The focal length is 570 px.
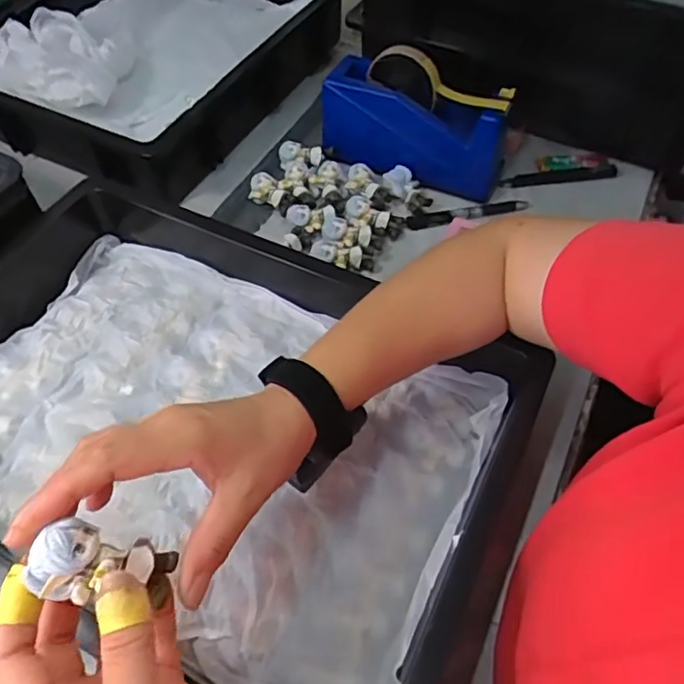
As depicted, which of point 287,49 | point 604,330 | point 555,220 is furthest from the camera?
point 287,49

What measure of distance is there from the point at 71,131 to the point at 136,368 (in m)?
0.277

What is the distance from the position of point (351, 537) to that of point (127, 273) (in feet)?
1.045

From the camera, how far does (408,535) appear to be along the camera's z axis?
0.403 m

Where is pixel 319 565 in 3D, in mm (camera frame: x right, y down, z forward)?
(-15, 151, 389)

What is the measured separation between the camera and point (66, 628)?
0.260 metres

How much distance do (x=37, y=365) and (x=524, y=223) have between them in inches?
15.84

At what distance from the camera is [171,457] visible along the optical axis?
274 millimetres

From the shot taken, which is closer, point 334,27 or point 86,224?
point 86,224

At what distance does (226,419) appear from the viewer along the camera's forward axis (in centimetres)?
30.3

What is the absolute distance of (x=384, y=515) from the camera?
0.409 metres

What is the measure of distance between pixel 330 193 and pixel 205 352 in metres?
0.222

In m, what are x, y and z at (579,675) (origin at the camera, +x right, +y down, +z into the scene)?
(0.108, 0.153, 0.263)

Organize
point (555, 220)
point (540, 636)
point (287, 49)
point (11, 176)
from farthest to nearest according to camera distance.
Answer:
point (287, 49), point (11, 176), point (555, 220), point (540, 636)

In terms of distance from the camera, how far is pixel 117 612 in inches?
8.91

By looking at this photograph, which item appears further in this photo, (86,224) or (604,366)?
(86,224)

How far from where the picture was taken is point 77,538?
0.248 metres

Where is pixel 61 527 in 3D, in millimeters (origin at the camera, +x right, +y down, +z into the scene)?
(-120, 79, 247)

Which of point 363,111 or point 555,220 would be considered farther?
point 363,111

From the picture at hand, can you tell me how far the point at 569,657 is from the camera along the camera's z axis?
27.1 centimetres

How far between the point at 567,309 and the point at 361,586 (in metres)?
0.223

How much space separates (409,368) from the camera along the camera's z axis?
369 mm

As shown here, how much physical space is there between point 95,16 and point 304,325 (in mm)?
502
